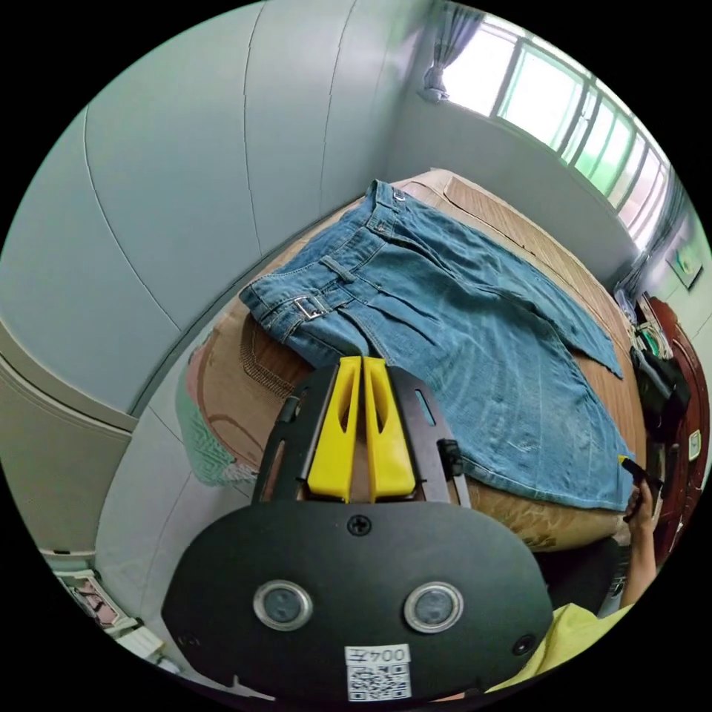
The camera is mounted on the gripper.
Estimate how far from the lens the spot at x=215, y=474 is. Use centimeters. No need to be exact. 28 centimeters
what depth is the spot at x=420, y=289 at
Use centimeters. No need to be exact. 28 centimeters
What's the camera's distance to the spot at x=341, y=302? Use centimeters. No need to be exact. 23 centimeters
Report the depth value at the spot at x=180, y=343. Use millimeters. 743 millimeters
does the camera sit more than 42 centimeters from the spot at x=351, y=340 No
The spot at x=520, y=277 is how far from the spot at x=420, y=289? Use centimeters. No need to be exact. 35 centimeters
